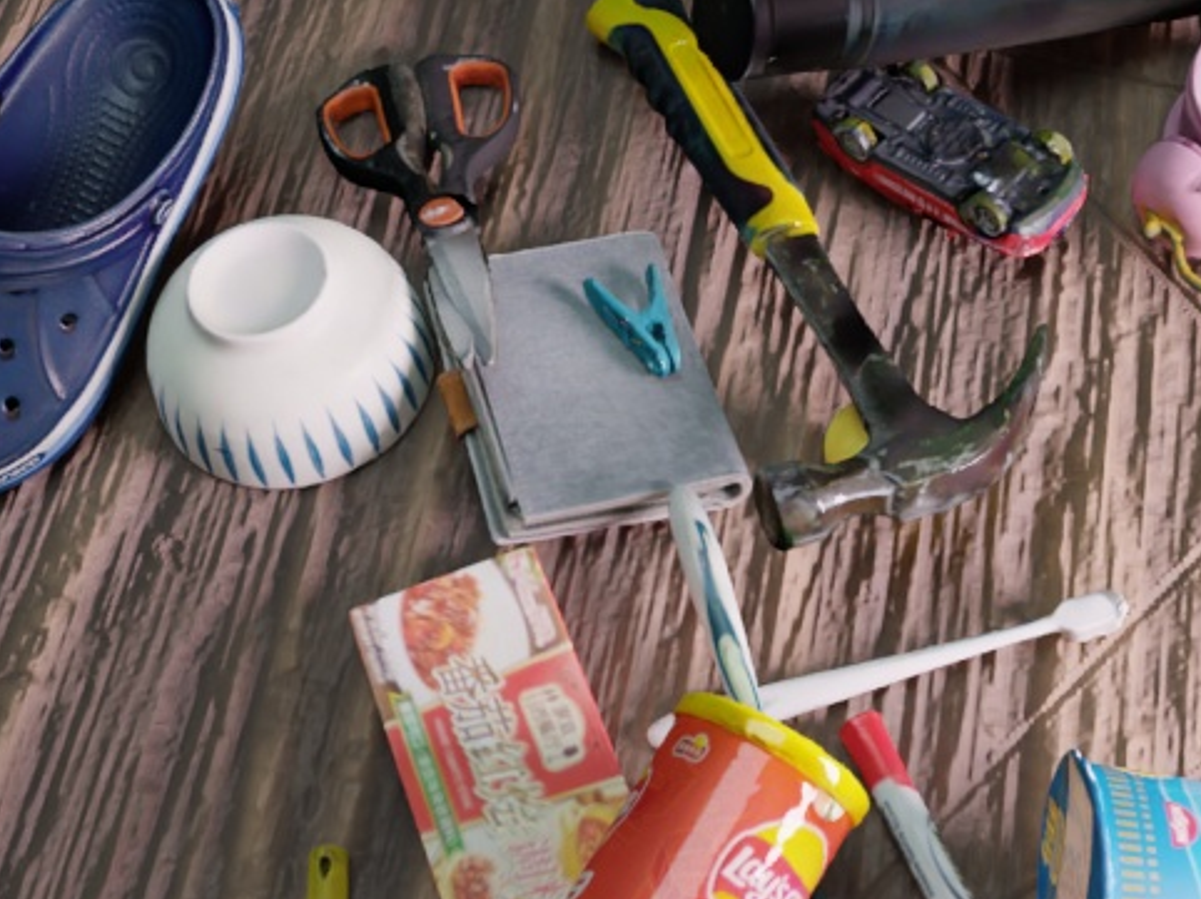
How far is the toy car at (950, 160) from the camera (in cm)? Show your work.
Opposite edges: (825, 87), (1072, 221)
Physical span across the view ≈ 11.6 cm
Span in the image = √((1072 − 825)² + (221 − 87)²) = 281 px
Focal length ≈ 2290 px
Distance = focal length × physical span / span in the image = 2290 × 11.6 / 281 = 94.5 cm
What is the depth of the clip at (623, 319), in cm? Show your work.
Opposite edges: (649, 264), (674, 375)
Physical span across the view ≈ 4.4 cm
Span in the image = √((674 − 649)² + (375 − 264)²) = 114 px
Distance = focal length × physical span / span in the image = 2290 × 4.4 / 114 = 88.4 cm
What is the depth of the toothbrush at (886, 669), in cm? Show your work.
Opposite edges: (647, 733), (1128, 609)
Physical span across the view ≈ 18.1 cm
Span in the image = √((1128 − 647)² + (733 − 609)²) = 497 px
Distance = focal length × physical span / span in the image = 2290 × 18.1 / 497 = 83.4 cm
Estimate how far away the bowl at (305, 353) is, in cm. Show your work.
Opposite edges: (144, 359), (431, 359)
Physical span across the view ≈ 11.5 cm
Span in the image = 431 − 144 = 287 px
Distance = focal length × physical span / span in the image = 2290 × 11.5 / 287 = 91.8 cm
